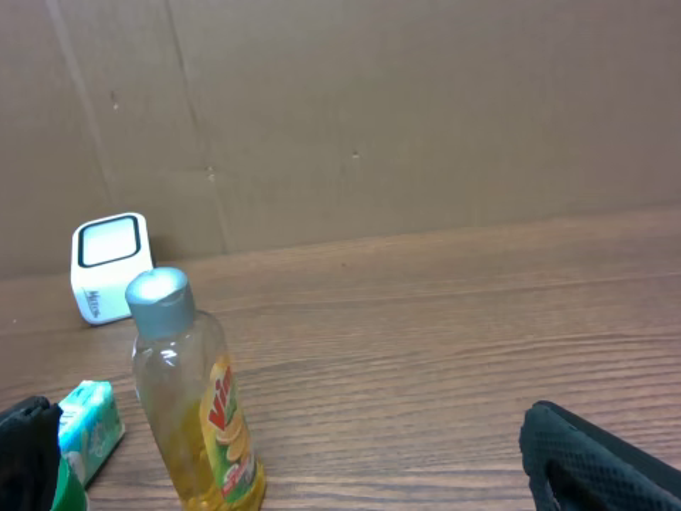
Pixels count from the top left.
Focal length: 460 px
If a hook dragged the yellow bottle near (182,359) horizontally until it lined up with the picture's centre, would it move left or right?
right
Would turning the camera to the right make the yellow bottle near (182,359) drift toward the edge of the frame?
yes
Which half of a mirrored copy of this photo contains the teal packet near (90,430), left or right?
right
